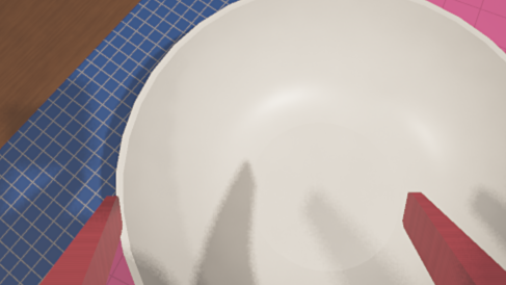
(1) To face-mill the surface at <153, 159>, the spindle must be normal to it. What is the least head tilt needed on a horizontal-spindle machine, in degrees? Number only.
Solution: 30
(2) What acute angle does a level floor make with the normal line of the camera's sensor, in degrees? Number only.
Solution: 73
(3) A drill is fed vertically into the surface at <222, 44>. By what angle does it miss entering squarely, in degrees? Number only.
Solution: 60
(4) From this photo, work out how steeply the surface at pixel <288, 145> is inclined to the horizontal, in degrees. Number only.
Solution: 0
